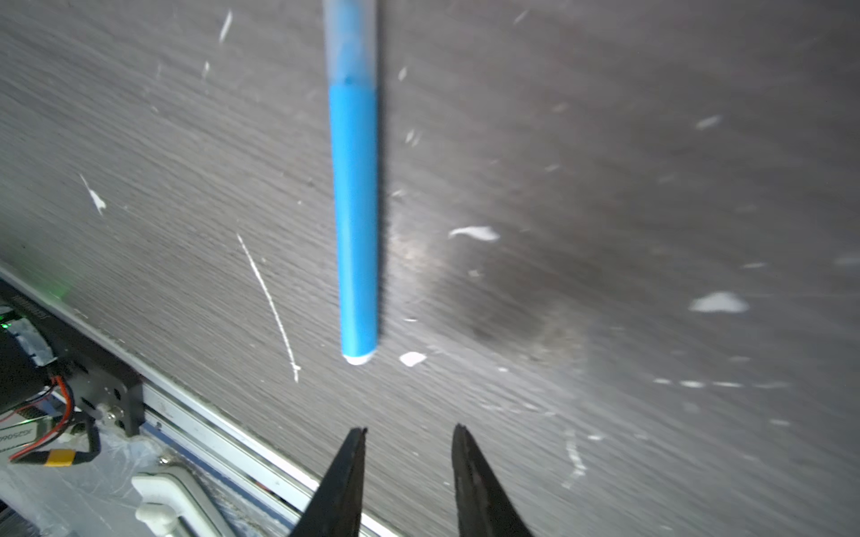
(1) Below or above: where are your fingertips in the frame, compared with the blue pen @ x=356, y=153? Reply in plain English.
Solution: In the frame, the fingertips are below the blue pen @ x=356, y=153.
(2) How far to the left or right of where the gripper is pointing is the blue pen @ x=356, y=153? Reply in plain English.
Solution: Should be 0.6 inches left.
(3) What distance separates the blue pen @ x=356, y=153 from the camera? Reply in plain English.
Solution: I'd estimate 3.8 inches.
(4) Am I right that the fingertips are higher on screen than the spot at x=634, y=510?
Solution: Yes.
